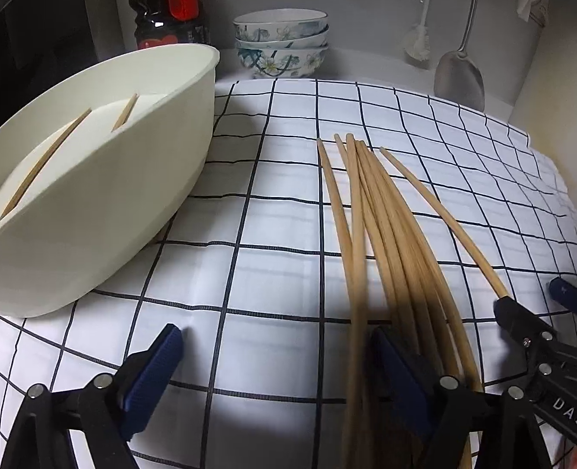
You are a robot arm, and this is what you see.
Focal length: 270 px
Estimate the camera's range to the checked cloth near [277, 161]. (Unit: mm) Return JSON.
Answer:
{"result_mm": 193}
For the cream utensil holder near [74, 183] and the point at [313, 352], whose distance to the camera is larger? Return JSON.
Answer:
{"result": "point at [313, 352]"}
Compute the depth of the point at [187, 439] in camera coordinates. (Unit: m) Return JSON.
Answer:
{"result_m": 0.080}
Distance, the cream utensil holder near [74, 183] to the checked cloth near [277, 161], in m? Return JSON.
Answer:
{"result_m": 0.145}
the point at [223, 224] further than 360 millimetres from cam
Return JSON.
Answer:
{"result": false}
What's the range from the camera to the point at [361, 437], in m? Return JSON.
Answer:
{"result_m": 0.085}
